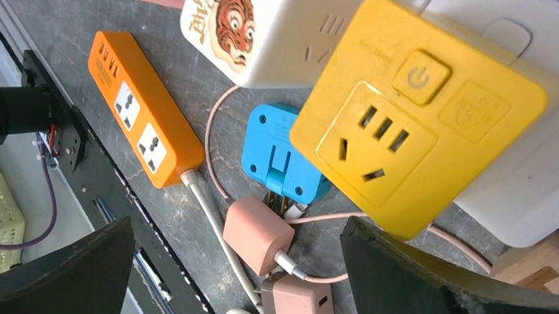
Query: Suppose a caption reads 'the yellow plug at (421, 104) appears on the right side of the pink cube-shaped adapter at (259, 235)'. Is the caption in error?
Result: no
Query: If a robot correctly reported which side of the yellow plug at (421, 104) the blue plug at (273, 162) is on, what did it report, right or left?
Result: left
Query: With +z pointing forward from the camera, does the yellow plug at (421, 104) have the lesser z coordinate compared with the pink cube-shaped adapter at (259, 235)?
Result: yes
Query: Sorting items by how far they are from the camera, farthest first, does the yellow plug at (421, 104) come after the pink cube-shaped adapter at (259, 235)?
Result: yes
